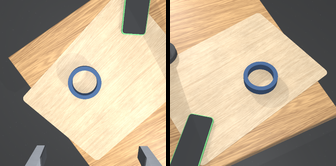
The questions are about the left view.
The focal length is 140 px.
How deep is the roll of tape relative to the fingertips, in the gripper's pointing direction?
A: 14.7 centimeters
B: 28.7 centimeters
B: 28.7 centimeters
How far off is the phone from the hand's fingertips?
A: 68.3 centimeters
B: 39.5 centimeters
B: 39.5 centimeters
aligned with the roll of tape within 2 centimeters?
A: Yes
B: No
B: No
